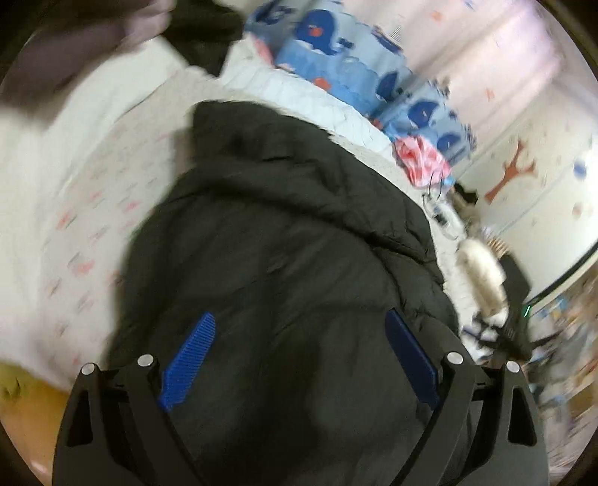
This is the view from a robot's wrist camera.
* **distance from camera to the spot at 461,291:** 58.4 cm
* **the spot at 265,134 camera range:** 23.7 cm
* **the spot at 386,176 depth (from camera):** 74.5 cm
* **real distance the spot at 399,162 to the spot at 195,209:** 104.3 cm
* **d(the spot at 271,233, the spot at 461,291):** 67.4 cm
